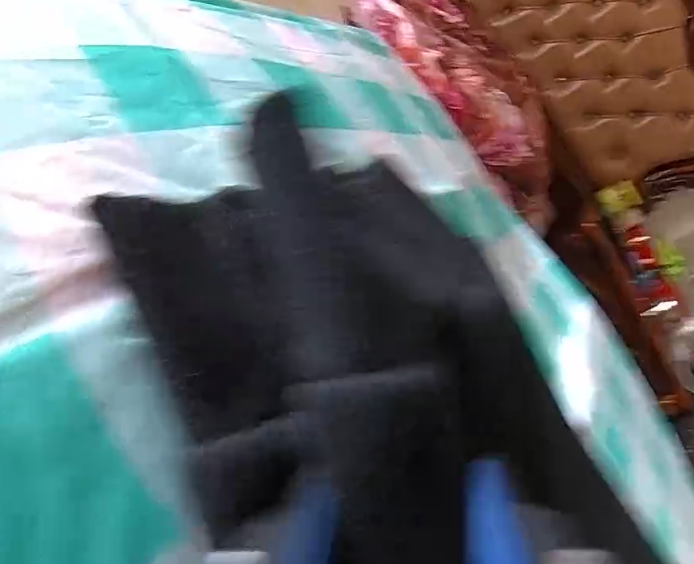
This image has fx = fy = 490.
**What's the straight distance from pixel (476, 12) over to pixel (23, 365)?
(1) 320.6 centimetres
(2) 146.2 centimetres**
2

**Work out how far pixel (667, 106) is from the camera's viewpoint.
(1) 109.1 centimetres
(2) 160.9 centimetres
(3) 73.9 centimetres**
1

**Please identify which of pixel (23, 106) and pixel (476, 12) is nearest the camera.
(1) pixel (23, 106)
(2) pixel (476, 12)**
1

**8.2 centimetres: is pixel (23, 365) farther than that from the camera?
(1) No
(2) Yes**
2

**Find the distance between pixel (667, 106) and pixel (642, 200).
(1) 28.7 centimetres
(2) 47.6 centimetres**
1

